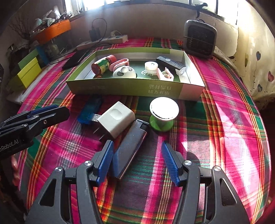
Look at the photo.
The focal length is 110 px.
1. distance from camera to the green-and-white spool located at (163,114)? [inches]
4.4
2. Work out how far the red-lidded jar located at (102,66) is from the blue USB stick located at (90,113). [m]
0.113
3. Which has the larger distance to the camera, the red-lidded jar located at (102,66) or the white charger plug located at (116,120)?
red-lidded jar
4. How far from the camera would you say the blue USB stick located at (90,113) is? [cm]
14.3
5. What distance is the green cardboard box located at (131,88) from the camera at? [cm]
15.8
